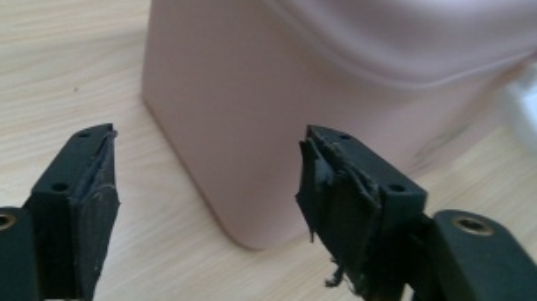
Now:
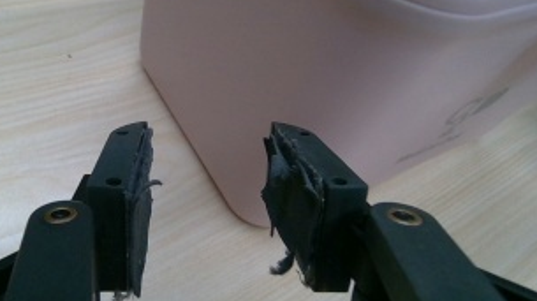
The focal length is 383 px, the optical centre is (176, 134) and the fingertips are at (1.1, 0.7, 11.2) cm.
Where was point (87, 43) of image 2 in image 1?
[91, 76]
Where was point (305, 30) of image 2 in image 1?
[293, 78]
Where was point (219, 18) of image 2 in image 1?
[216, 61]
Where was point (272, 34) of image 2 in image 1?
[264, 79]
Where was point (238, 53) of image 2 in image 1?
[234, 93]
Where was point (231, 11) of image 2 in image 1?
[227, 56]
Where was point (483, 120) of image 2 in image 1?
[452, 147]
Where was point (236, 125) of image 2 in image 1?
[232, 157]
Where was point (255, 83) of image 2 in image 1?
[249, 120]
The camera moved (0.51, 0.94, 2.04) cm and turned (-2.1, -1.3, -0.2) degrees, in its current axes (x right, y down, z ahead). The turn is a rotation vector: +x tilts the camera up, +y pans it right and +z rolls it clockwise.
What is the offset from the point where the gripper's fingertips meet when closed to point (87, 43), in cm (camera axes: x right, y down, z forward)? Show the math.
In image 1: (91, 76)
Lens distortion: small
Corrected for the turn = (91, 76) rotated by (2.1, 1.3, 0.2) degrees = (100, 62)
Disparity in y = 62 - 43 = 19 px
Pixels from centre = 62 - 134 = -72 px
Depth = (focal length · move down - pixels from centre · move ahead) / disparity = (383 · 0.94 - (-72) · 2.04) / 19 = (360.02 - (-146.88)) / 19 = 506.9 / 19 = 26.7 cm
Right of the camera = (x - centre x) · depth / focal length = (87 - 176) · 26.7 / 383 = -6.2 cm
Down from the camera = (y - centre y) · depth / focal length = (43 - 134) · 26.7 / 383 = -6.3 cm
From the fingertips = (right, down, depth) - fingertips = (-6.2, -6.3, 26.7) - (1.1, 0.7, 11.2) = (-7.3, -7.0, 15.5) cm
Between the fingers? no
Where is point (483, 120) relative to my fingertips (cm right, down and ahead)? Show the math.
In image 1: (452, 147)
Lens distortion: small
Corrected for the turn = (452, 147) rotated by (2.1, 1.3, 0.2) degrees = (465, 134)
Disparity in x = 465 - 483 = -18 px
Pixels from centre = 465 - 176 = 289 px
Depth = (focal length · move right - pixels from centre · move ahead) / disparity = (383 · 0.51 - 289 · 2.04) / (-18) = (195.33 - 589.56) / (-18) = -394.23 / (-18) = 21.9 cm
Right of the camera ≈ 17.8 cm
Down from the camera ≈ -0.8 cm
From the fingertips = (right, down, depth) - fingertips = (17.8, -0.8, 21.9) - (1.1, 0.7, 11.2) = (16.7, -1.5, 10.7) cm
Between the fingers? no
